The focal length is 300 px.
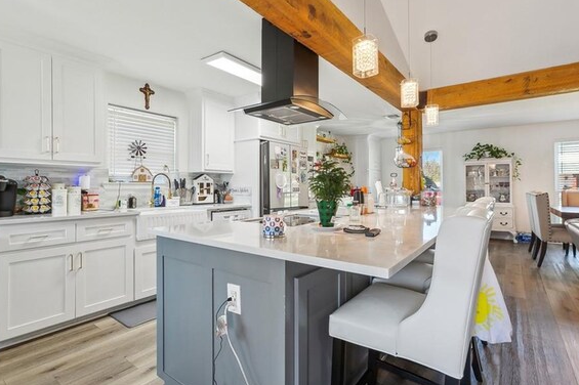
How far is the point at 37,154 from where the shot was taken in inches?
95.7

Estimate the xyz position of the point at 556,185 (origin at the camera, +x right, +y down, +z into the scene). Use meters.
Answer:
(5.36, -0.14, 6.10)

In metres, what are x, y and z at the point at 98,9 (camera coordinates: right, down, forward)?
(-1.36, -1.30, 2.08)

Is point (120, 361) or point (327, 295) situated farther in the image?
point (120, 361)

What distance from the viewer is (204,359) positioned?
147 cm

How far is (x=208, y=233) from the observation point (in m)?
1.52

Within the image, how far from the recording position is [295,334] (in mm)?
1206

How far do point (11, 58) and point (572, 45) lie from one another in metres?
5.54

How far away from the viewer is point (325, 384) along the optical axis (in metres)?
1.39

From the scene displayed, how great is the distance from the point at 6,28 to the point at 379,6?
3438 millimetres

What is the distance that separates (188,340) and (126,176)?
249 cm

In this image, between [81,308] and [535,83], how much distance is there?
5570 millimetres

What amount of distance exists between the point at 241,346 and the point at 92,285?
1.95 metres

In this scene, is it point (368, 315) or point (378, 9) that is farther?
point (378, 9)

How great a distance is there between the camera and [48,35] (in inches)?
92.9

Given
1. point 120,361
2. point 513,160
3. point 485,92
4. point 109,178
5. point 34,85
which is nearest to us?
point 120,361

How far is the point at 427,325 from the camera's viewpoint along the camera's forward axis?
3.69ft

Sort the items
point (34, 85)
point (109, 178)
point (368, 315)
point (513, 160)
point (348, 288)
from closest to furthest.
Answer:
point (368, 315) < point (348, 288) < point (34, 85) < point (109, 178) < point (513, 160)

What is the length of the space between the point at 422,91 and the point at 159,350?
471 centimetres

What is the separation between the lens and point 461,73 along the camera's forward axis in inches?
161

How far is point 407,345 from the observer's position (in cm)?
115

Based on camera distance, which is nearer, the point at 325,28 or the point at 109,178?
the point at 325,28

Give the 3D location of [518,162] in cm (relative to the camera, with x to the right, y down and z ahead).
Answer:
(481, -64, 639)
